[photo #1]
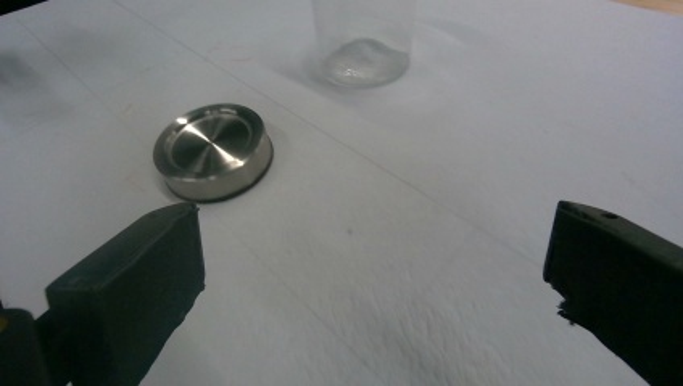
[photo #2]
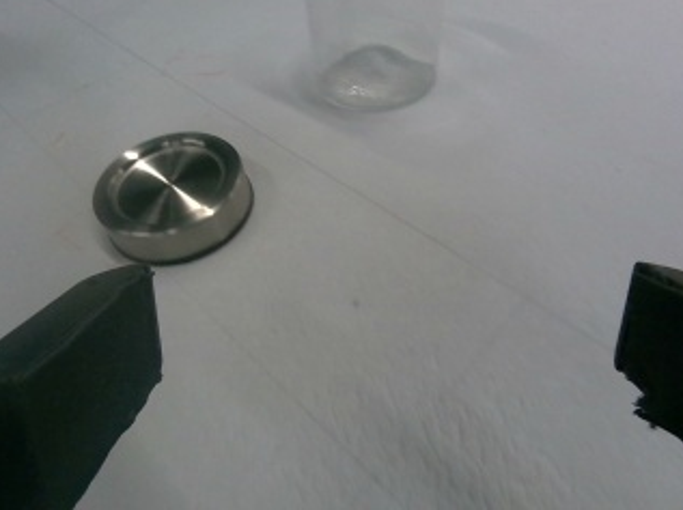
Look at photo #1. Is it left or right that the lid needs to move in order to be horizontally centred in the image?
Right
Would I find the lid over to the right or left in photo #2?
Left
